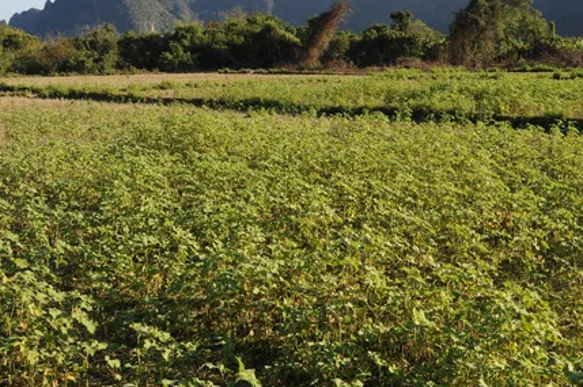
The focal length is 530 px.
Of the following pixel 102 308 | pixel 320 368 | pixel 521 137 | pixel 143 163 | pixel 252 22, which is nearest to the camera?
pixel 320 368

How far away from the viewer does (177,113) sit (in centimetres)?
1558

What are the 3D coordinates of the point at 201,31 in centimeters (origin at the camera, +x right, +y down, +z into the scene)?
(-804, -1458, 4817)

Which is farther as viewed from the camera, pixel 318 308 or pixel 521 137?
pixel 521 137

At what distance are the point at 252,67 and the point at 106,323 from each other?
41.2 m

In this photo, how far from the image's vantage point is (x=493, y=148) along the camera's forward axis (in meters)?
10.6

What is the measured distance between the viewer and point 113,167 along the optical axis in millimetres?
9021

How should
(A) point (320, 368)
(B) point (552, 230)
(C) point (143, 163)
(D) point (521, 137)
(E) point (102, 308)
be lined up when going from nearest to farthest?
(A) point (320, 368) < (E) point (102, 308) < (B) point (552, 230) < (C) point (143, 163) < (D) point (521, 137)

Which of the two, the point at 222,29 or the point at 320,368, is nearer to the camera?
the point at 320,368

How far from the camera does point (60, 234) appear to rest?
24.6 feet

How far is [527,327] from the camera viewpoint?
3615 millimetres

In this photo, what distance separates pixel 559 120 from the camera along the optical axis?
46.9ft

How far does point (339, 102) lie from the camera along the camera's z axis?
64.0ft

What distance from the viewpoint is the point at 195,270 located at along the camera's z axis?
5.62 metres

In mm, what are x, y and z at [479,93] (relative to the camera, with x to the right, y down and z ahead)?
(6525, -3497, 18086)

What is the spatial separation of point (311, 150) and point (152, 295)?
516 centimetres

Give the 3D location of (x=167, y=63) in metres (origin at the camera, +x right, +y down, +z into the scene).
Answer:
(-10.36, -11.00, 45.31)

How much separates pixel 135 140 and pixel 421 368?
10584mm

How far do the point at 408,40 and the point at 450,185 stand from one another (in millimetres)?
36783

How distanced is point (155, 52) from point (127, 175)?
139 feet

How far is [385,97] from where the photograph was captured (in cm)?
1960

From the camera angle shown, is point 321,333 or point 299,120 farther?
point 299,120

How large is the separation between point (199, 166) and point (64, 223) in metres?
2.48
